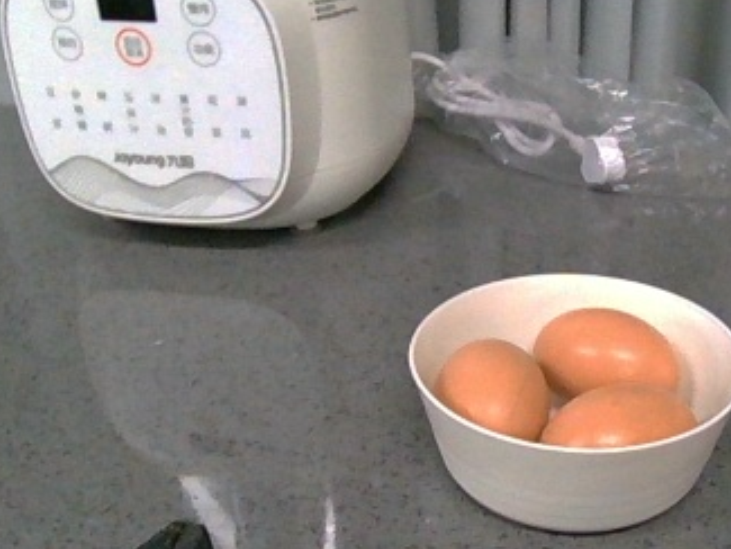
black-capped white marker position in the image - Black-capped white marker not visible
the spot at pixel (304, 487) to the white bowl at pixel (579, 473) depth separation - 6.1 centimetres
